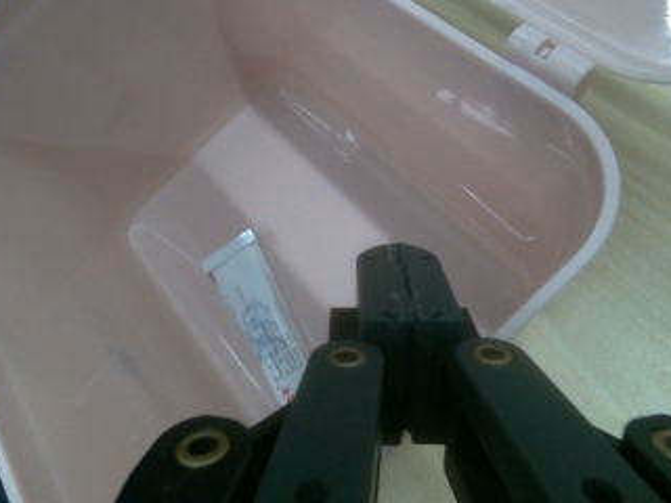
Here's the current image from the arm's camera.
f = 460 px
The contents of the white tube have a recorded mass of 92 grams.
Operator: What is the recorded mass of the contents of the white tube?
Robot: 92 grams
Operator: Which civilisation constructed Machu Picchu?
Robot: Machu Picchu was constructed by the Inca civilisation.
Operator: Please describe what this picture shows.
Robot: A black robotic gripper is positioned over an open pale pink plastic box containing a small, mostly white tube, with a light wood-grain surface beneath.
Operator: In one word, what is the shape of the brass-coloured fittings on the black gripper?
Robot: Round
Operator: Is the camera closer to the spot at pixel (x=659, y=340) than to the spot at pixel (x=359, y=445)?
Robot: no
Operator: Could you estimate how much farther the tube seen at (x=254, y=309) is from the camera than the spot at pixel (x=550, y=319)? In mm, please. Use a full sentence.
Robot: Seen from the camera, the tube seen at (x=254, y=309) lies further off than the spot at pixel (x=550, y=319) by about 42mm.
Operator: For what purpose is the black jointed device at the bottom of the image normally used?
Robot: Gripping and picking up objects
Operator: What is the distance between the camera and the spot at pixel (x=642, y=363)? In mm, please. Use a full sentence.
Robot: The range from the camera to the spot at pixel (x=642, y=363) is 188mm.
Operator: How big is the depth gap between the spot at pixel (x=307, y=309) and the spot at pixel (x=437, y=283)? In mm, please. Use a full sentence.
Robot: How much farther the spot at pixel (x=307, y=309) is than the spot at pixel (x=437, y=283) from the camera: 148mm.
